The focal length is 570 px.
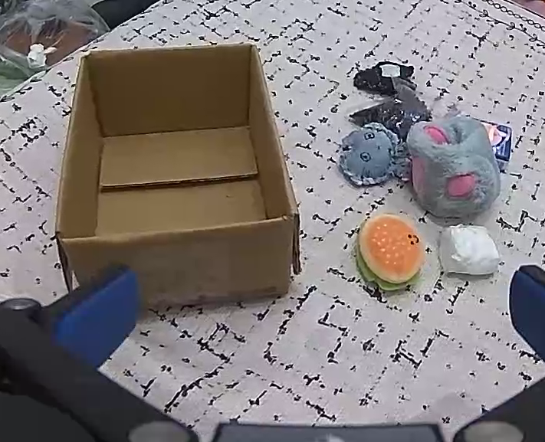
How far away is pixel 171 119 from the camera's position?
0.51m

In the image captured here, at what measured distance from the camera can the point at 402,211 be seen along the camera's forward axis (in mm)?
469

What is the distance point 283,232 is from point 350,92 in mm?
272

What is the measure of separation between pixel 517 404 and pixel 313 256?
0.38 m

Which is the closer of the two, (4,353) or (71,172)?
(4,353)

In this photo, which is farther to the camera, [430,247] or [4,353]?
[430,247]

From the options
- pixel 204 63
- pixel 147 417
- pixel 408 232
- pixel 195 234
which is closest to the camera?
pixel 147 417

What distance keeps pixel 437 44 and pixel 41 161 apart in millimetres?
456

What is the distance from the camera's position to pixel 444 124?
1.550ft

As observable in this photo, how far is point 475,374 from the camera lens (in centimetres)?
38.6

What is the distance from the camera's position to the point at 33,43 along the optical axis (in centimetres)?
119.0

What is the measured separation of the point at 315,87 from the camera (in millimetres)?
575

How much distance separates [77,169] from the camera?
0.40m

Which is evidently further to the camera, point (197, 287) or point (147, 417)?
point (197, 287)

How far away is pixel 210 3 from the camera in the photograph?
642 mm

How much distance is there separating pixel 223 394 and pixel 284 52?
384 mm

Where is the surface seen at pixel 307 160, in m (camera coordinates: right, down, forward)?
(0.032, -0.054, 0.512)

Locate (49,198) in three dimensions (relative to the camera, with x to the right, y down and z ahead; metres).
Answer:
(-0.191, -0.014, 0.464)

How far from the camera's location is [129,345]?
1.247ft

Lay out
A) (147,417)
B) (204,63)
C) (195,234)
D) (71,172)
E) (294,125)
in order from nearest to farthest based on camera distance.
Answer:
(147,417)
(195,234)
(71,172)
(204,63)
(294,125)

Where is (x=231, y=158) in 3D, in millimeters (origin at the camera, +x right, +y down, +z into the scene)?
(-36, -54, 498)

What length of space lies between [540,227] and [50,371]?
1.544 ft

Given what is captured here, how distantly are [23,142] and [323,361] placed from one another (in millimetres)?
329
